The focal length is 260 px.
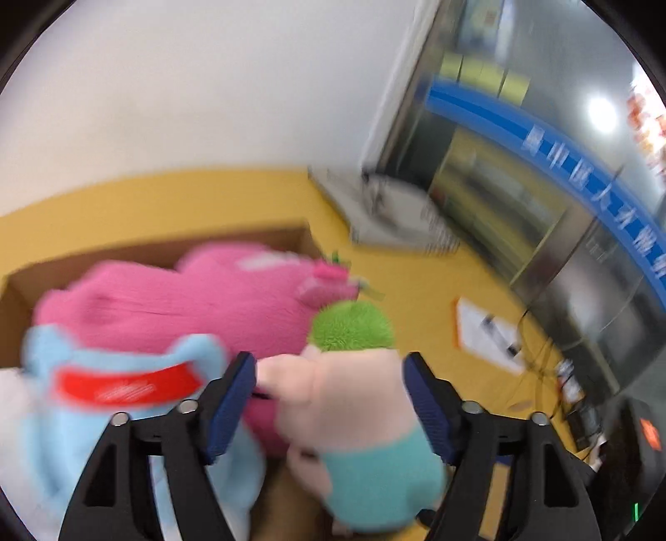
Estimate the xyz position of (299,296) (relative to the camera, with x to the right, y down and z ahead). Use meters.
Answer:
(-0.022, 0.006, 0.185)

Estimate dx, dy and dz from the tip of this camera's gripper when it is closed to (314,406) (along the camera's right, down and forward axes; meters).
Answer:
(-0.009, 0.037, 0.013)

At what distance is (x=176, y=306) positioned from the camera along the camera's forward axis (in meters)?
0.173

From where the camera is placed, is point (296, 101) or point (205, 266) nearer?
point (205, 266)

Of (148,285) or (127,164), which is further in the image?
(127,164)

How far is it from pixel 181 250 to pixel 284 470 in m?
0.259

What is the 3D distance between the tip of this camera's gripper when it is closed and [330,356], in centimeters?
2.2

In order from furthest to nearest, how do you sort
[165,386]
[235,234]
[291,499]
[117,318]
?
[235,234]
[291,499]
[117,318]
[165,386]

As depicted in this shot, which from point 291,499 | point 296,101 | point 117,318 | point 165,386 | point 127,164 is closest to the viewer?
point 165,386

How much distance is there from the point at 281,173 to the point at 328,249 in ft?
1.156

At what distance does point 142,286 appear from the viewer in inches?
6.58

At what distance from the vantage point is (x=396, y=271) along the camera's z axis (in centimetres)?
47.3

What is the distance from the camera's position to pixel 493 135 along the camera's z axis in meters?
0.519

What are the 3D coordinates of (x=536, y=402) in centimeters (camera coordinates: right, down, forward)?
(39.1, 21.7, 32.8)

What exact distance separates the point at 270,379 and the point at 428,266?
0.461 meters

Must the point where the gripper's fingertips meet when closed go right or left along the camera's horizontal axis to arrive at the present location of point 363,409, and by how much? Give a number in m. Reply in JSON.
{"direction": "right", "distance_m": 0.020}

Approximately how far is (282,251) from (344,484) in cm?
28.9

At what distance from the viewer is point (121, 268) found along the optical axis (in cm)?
16.4

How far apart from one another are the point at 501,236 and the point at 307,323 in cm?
66.5

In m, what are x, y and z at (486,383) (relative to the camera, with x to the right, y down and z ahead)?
(0.252, 0.154, 0.335)

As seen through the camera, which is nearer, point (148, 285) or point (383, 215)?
point (148, 285)

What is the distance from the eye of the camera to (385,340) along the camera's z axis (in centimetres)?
16.3

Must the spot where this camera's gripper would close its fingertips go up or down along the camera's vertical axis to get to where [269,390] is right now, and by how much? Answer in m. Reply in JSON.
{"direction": "down", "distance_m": 0.030}

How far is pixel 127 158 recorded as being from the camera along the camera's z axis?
0.434 meters

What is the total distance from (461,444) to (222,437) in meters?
0.077

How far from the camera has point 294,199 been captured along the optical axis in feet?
1.858

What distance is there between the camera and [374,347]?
15.6 centimetres
